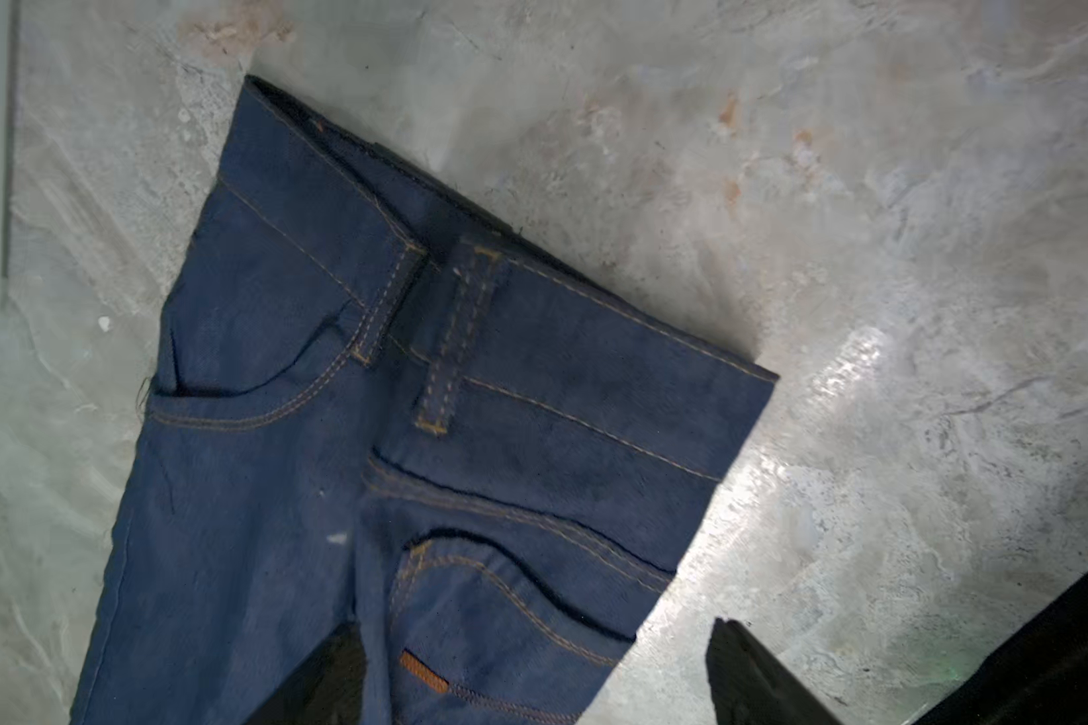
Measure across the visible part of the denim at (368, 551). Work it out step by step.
Actual size ≈ 28.4 cm
Edges: (142, 429), (604, 679)
Size in the image = √((604 - 142)² + (679 - 429)²) = 525 px
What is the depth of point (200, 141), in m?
0.21
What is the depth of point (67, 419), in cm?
27.2
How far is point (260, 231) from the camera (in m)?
0.21
